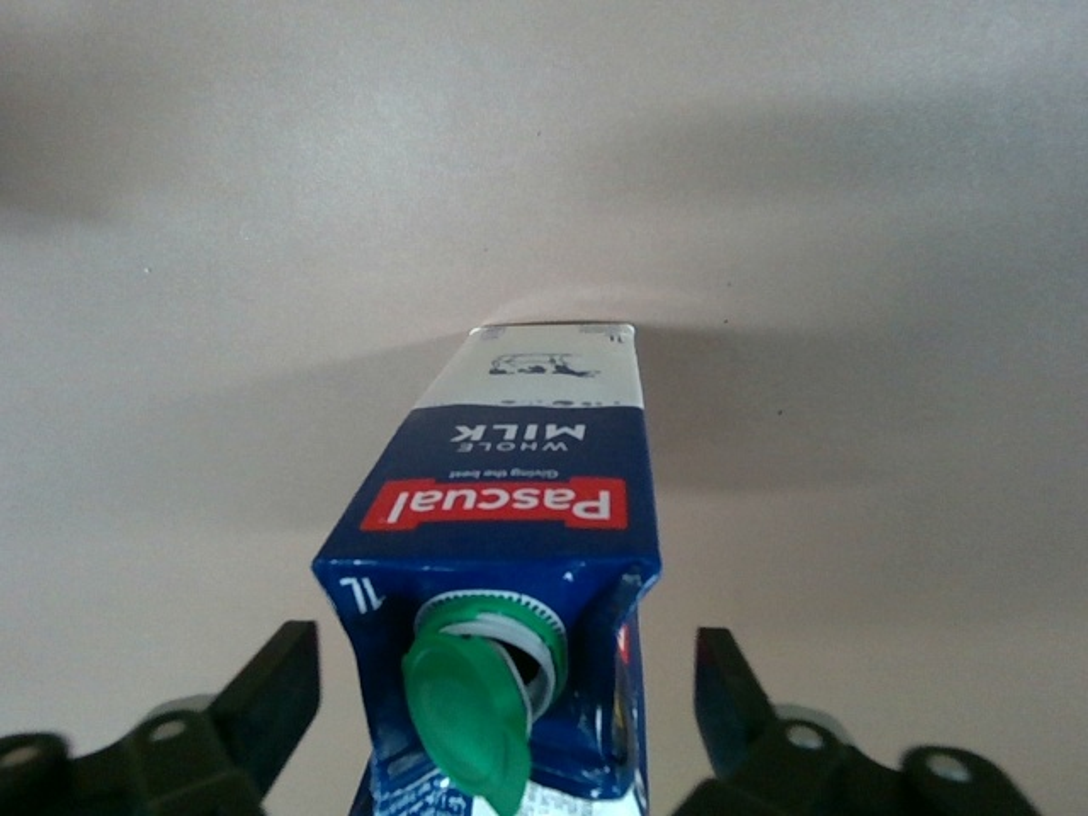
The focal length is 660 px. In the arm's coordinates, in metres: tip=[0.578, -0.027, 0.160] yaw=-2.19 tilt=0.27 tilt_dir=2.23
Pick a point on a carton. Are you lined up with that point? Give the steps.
Carton: pixel (509, 459)
Spot straight below the gripper: (553, 427)
Error right in the picture ≈ 0.000 m
Error up in the picture ≈ 0.049 m (measured parallel to the ground, though from here the point appears below the landing spot)
Picture right, in the arm's axes = (cos(yaw), sin(yaw)) = (cos(-2.19), sin(-2.19)) = (-0.580, -0.814)
Picture up, in the arm's axes = (-sin(yaw), cos(yaw)) = (0.814, -0.580)
Move = error right · picture right + error up · picture up = 0.000 · (-0.580, -0.814) + 0.049 · (0.814, -0.580) = (0.040, -0.028) m
Target = tip + move = (0.578, -0.027) + (0.040, -0.028) = (0.618, -0.055) m
Length of the move = √(0.040² + (-0.028)²) = 0.049 m
Lined up (within 0.02 m)? 0.049 ≥ 0.02, so no
